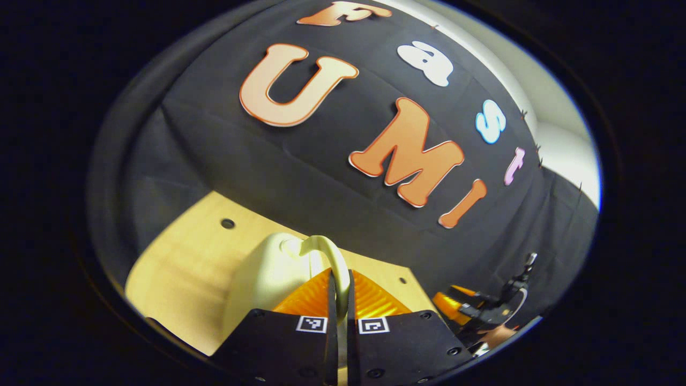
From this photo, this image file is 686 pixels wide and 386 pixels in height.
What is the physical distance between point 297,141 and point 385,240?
2.037 feet

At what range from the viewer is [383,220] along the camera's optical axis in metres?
0.698

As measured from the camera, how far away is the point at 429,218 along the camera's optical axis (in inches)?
28.14

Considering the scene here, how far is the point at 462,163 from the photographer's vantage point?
565 millimetres

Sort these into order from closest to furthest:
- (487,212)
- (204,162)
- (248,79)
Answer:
(248,79)
(204,162)
(487,212)

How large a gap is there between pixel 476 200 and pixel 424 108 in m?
0.595

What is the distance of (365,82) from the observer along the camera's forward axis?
0.400 m

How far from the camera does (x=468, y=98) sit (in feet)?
1.387

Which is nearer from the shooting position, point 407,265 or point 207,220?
point 207,220

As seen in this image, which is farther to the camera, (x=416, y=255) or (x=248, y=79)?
(x=416, y=255)

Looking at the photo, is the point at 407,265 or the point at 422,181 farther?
the point at 407,265

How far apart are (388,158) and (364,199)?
0.635 ft

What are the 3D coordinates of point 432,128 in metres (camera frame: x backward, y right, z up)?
(-0.491, 0.312, 0.266)

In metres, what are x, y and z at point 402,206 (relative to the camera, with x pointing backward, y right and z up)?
(-0.660, 0.241, -0.045)

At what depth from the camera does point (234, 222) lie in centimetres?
57.0

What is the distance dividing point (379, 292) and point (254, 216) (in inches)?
26.55

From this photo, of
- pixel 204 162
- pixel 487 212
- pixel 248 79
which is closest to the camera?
pixel 248 79

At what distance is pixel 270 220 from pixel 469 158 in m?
0.887

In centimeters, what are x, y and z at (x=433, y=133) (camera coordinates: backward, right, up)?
(-50.3, 31.8, 25.0)

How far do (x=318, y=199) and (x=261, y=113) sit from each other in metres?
0.388

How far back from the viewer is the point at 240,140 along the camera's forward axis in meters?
0.465

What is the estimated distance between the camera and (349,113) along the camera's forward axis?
45.3 cm

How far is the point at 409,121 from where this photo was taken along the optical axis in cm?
47.4
